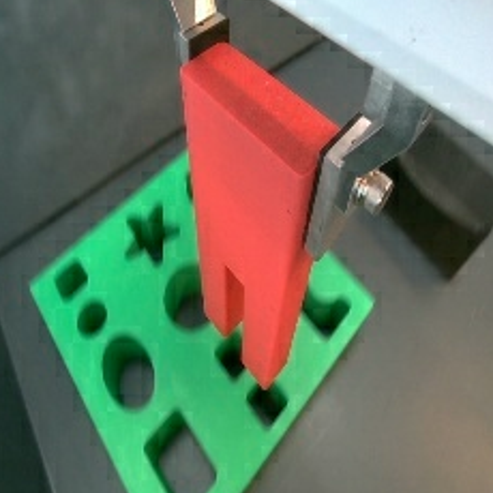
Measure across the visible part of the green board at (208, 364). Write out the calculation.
Actual span ~ 24.2 cm
Endpoints: (60, 258), (290, 423)
Span in the image = sqrt((290 - 60)**2 + (423 - 258)**2) = 283 px
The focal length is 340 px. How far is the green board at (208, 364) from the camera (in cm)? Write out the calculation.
Distance from the camera = focal length * actual span / span in the image = 340 * 24.2 / 283 = 29.1 cm
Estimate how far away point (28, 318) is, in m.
0.353
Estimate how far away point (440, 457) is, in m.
0.298
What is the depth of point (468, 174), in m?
0.399
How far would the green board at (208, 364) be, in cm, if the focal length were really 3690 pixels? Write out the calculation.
Distance from the camera = focal length * actual span / span in the image = 3690 * 24.2 / 283 = 315.5 cm
